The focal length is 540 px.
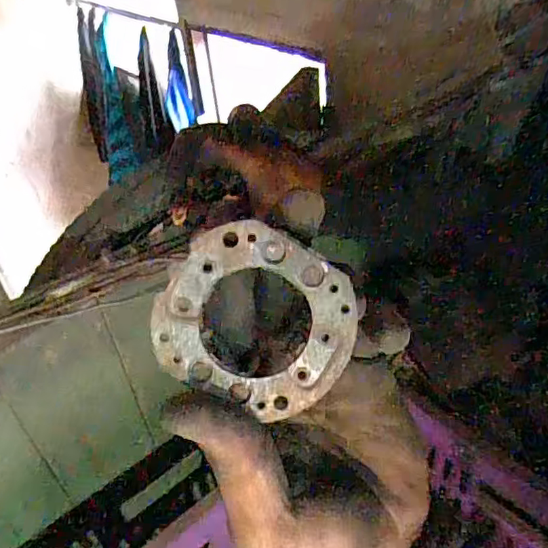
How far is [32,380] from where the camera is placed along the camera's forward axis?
41.6 cm

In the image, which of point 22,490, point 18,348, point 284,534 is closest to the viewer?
point 284,534

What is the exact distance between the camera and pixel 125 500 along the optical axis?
1.802 feet

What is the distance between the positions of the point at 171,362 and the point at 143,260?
0.27 m

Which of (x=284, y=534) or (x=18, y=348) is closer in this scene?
(x=284, y=534)

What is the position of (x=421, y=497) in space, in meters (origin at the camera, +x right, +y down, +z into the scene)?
(0.063, 0.095, 0.230)

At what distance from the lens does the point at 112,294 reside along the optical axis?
424mm

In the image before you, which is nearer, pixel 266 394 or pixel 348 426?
pixel 266 394

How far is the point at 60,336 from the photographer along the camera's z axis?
16.34 inches

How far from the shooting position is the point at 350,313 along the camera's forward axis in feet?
0.63

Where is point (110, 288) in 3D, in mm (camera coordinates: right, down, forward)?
(-129, 11, 427)

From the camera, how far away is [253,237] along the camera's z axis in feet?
0.60

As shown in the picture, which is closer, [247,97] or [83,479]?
[83,479]

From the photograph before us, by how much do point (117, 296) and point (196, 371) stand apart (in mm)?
256

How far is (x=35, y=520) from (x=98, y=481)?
0.06 metres

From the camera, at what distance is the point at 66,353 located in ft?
1.40

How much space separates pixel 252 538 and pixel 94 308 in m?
0.27

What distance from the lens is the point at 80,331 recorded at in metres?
0.42

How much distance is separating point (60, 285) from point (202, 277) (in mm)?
279

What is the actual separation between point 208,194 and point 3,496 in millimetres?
301

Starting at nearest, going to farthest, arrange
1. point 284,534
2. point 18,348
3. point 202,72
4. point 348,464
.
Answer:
1. point 284,534
2. point 348,464
3. point 18,348
4. point 202,72

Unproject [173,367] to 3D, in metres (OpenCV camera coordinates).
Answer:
(-0.035, 0.032, 0.187)

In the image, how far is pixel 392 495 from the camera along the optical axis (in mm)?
225
